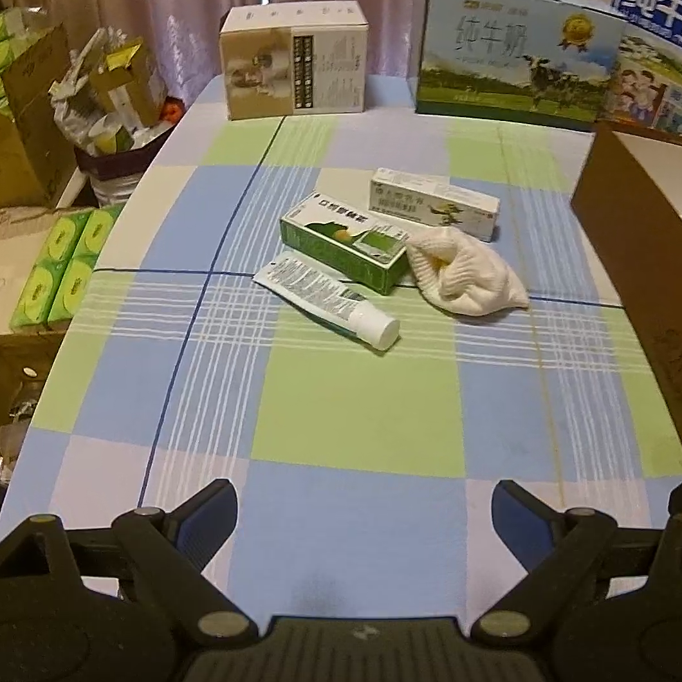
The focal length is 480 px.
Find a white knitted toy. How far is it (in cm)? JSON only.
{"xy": [458, 271], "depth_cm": 36.8}
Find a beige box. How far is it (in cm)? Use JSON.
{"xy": [289, 59], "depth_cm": 49.5}
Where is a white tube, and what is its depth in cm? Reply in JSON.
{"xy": [332, 303], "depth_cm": 37.7}
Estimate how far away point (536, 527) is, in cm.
10.7
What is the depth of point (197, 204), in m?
0.463
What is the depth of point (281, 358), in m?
0.367
